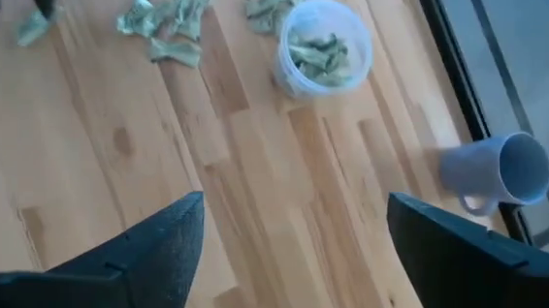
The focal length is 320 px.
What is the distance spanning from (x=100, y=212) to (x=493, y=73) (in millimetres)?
1949

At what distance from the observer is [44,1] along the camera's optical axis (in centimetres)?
29.1

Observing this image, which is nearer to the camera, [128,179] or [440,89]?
[128,179]

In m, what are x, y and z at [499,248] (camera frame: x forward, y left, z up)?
(0.067, -0.048, -0.020)

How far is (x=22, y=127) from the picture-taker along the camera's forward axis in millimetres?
324

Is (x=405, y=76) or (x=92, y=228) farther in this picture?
(x=405, y=76)

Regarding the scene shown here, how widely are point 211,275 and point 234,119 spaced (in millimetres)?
186

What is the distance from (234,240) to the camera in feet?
1.228

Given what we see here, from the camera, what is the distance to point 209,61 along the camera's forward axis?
0.387 meters

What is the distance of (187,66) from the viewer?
379mm

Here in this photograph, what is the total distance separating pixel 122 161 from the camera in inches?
13.71

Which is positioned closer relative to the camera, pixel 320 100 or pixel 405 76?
pixel 320 100

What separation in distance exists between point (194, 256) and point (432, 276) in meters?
0.067

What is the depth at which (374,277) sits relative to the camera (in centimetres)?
42.1

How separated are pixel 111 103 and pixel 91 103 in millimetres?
20

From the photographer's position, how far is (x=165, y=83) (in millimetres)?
369

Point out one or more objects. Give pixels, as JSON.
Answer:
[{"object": "clear cup", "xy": [322, 46]}, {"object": "purple cup", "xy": [499, 172]}]

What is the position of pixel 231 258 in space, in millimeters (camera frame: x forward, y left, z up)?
(371, 51, -122)
